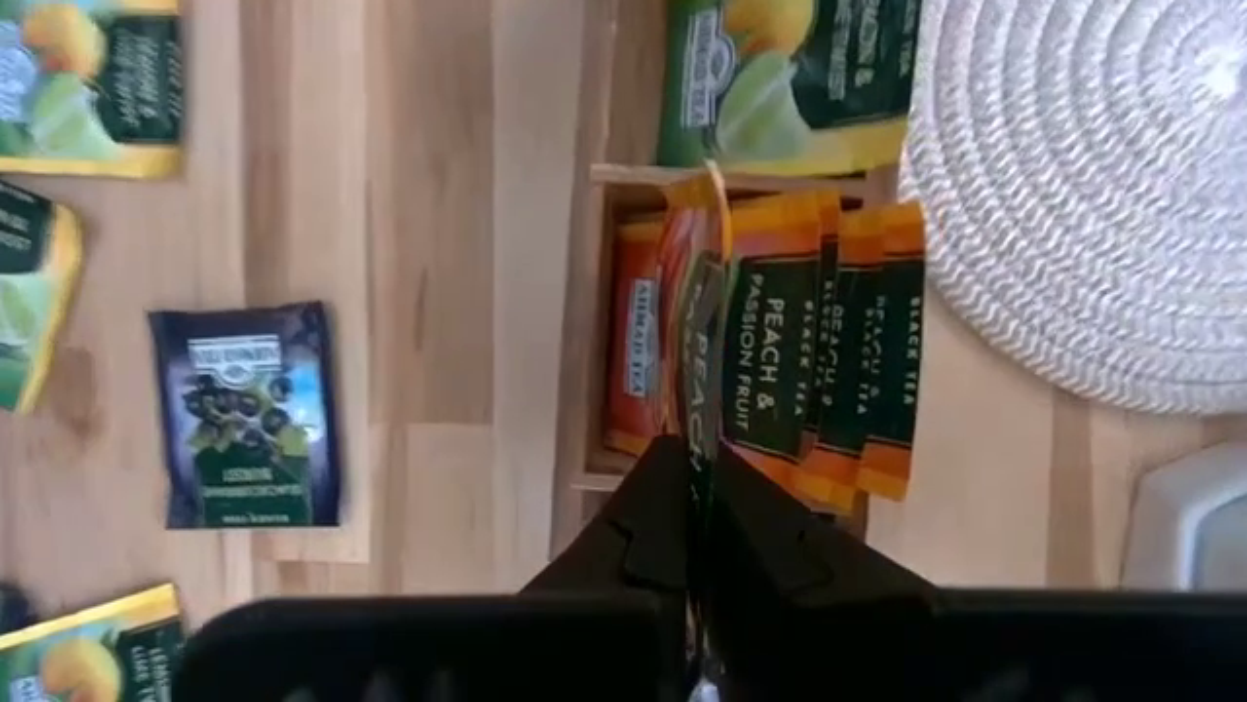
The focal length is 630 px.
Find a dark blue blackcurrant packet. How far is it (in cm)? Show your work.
Location: (244, 359)
Edge pixels: (238, 310), (254, 526)
Size in the image = sqrt((254 - 238)**2 + (526 - 310)**2) = 217 px
True size ~ 7.4 cm
Depth = focal length * true size / size in the image = 630 * 7.4 / 217 = 21.5 cm
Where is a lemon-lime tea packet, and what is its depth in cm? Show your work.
Location: (41, 234)
Edge pixels: (40, 197), (40, 390)
Size in the image = 390 - 197 = 193 px
True size ~ 6.7 cm
Depth = focal length * true size / size in the image = 630 * 6.7 / 193 = 21.9 cm
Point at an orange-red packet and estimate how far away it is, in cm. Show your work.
Location: (634, 428)
Edge pixels: (630, 453), (643, 221)
Size in the image = sqrt((643 - 630)**2 + (453 - 221)**2) = 232 px
True size ~ 6.1 cm
Depth = focal length * true size / size in the image = 630 * 6.1 / 232 = 16.6 cm
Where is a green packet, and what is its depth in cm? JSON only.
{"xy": [790, 69], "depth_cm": 16.1}
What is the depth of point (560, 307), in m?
0.206
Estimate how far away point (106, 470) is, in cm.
22.1
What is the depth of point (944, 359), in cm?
19.8
